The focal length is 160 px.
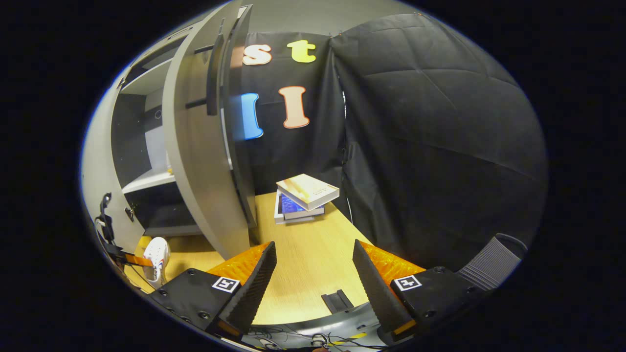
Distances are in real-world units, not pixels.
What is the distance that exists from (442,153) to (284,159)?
79.4 cm

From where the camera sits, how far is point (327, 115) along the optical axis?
904 millimetres

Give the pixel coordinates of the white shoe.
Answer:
(155, 253)

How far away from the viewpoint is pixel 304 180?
28.40 inches

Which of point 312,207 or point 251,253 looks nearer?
point 251,253

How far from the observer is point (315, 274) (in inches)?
14.20

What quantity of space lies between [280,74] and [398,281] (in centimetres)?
102.3

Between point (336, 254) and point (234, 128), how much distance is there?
1.634 ft

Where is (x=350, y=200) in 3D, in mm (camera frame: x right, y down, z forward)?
(235, 155, 981)

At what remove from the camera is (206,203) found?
0.156 meters

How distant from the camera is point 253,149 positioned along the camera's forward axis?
0.766 metres

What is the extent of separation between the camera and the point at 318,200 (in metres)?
0.567

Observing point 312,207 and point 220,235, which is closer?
point 220,235

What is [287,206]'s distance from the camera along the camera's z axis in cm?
59.8

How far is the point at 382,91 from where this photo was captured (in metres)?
0.561

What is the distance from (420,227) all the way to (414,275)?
0.721 metres

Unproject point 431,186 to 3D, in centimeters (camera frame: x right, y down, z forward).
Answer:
(47.9, 3.2, 50.4)

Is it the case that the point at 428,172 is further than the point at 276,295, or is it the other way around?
the point at 428,172
